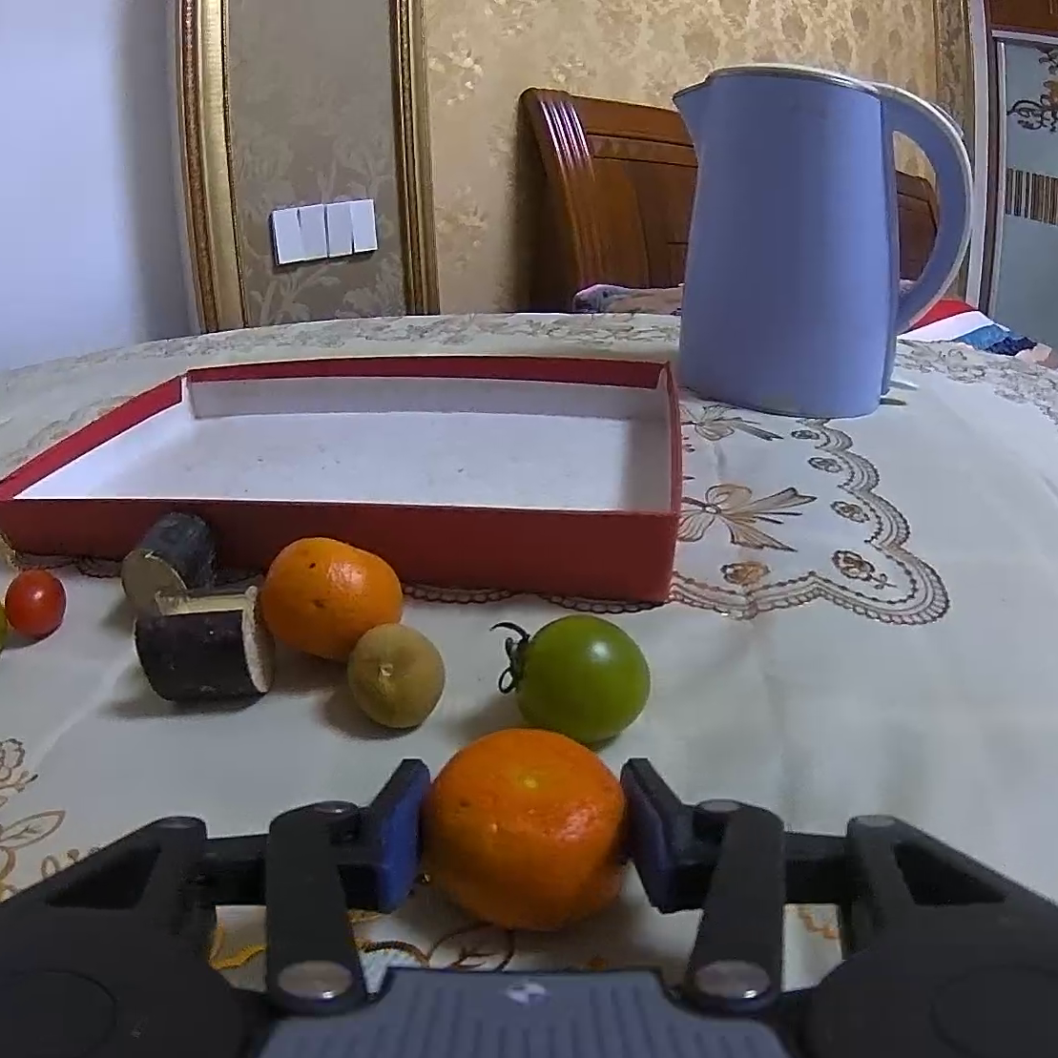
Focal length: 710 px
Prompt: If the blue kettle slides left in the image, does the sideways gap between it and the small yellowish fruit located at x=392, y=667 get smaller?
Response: Yes

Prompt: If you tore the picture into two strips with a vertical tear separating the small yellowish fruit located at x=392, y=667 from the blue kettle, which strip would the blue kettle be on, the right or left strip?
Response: Right

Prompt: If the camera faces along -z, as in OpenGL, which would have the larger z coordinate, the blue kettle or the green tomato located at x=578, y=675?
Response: The green tomato

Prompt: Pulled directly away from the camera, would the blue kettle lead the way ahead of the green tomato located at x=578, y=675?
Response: Yes

